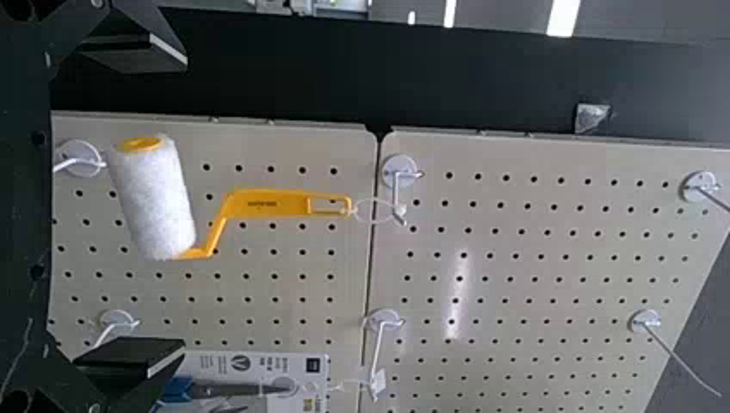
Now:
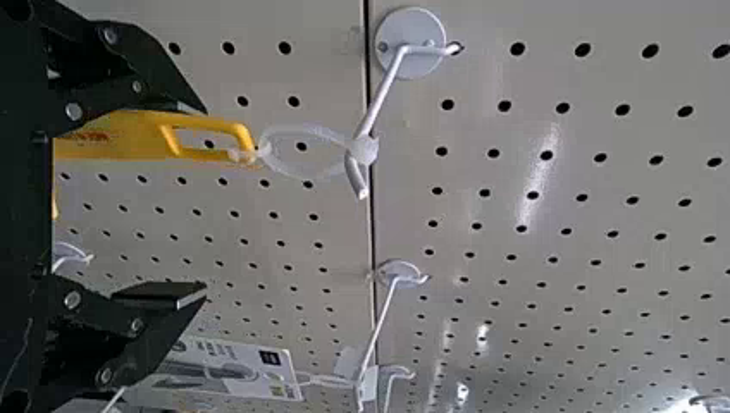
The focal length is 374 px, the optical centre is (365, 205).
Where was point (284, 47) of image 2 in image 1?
[333, 171]
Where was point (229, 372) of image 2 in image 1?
[277, 388]
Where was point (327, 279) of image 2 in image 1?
[331, 329]
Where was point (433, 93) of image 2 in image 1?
[409, 196]
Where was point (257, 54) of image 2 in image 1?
[317, 174]
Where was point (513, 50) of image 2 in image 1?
[447, 176]
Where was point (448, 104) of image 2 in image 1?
[417, 201]
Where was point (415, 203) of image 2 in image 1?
[397, 263]
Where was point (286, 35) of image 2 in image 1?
[335, 164]
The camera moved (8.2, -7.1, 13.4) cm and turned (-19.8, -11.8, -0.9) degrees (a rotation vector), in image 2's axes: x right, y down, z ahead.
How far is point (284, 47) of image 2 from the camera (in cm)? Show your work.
In image 1: (333, 171)
Lens distortion: small
With the camera's turn undone = (333, 171) rotated by (19.8, 11.8, 0.9) degrees = (414, 30)
Disparity in x = 414 - 284 = 130 px
Pixels from centre = 414 - 365 = 49 px
Depth = (focal length * move right - pixels from centre * move ahead) / disparity = (374 * 8.2 - 49 * 13.4) / 130 = (3066.8 - 656.6) / 130 = 2410.2 / 130 = 18.5 cm
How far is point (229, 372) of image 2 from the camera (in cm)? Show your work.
In image 1: (277, 388)
Lens distortion: small
With the camera's turn undone = (277, 388) rotated by (19.8, 11.8, 0.9) degrees = (359, 243)
Disparity in x = 359 - 229 = 130 px
Pixels from centre = 359 - 365 = -6 px
Depth = (focal length * move right - pixels from centre * move ahead) / disparity = (374 * 8.2 - (-6) * 13.4) / 130 = (3066.8 - (-80.4)) / 130 = 3147.2 / 130 = 24.2 cm
